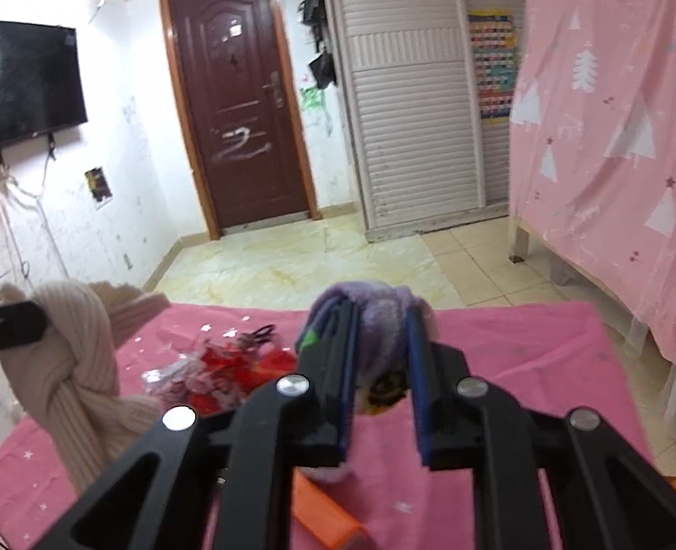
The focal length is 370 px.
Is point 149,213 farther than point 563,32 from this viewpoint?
Yes

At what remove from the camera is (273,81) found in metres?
2.362

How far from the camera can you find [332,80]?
185.6 cm

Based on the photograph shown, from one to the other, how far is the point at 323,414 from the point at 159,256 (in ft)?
8.908

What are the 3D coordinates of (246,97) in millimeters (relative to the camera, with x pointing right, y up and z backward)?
(-703, 1266, -2412)

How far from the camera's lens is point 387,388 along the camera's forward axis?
11.9 centimetres

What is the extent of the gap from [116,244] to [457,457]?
7.552 ft

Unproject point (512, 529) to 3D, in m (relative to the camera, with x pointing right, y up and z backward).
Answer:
(0.026, -0.042, -0.044)

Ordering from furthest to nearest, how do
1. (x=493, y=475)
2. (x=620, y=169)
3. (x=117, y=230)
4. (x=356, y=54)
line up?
(x=117, y=230), (x=356, y=54), (x=620, y=169), (x=493, y=475)

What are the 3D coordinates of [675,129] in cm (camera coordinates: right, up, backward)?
(93.5, 37.8, -63.6)

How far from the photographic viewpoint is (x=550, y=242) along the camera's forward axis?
4.343 ft

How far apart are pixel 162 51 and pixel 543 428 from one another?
9.712 ft

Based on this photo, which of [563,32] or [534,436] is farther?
[563,32]

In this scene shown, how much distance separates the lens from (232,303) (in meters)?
1.952

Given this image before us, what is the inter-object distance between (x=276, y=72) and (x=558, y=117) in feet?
6.438

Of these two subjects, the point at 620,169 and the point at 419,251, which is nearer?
the point at 620,169

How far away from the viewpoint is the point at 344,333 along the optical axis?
105 millimetres

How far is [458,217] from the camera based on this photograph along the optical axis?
221.6 cm

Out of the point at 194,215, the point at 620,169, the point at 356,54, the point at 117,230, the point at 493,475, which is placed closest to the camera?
the point at 493,475

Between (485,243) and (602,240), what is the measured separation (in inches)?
37.83

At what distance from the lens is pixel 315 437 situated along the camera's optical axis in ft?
0.246

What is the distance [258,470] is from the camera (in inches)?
2.43

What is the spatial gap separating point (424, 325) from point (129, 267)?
91.96 inches
